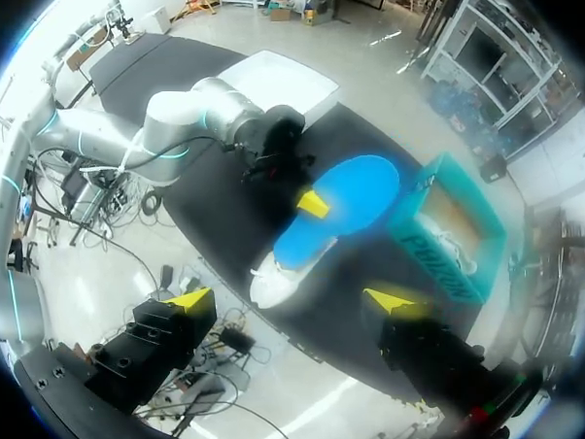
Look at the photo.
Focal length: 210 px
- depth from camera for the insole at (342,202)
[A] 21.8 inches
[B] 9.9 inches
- B
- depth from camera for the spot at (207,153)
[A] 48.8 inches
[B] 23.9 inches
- B
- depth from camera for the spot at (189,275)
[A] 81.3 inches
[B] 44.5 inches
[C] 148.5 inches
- B
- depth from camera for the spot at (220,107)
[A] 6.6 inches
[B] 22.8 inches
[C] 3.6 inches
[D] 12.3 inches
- D
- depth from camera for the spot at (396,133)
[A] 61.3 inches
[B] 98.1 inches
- A
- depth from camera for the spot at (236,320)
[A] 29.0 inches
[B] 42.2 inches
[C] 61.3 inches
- B
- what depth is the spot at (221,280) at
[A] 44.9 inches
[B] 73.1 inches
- A
